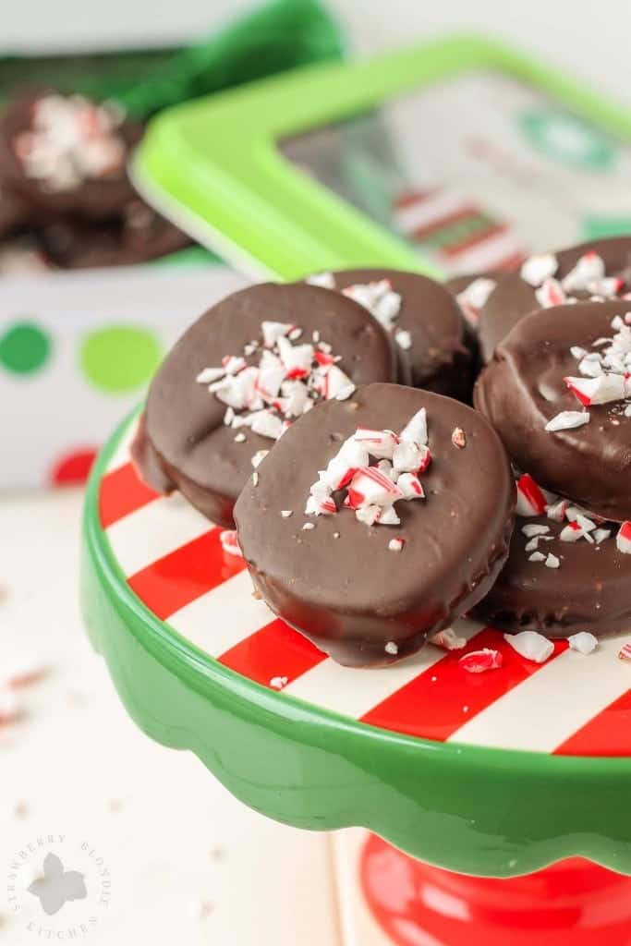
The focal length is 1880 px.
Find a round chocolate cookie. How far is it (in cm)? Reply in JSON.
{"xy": [379, 520], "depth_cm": 33.1}
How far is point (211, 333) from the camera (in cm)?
37.6
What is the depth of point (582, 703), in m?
0.328
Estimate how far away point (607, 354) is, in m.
0.347
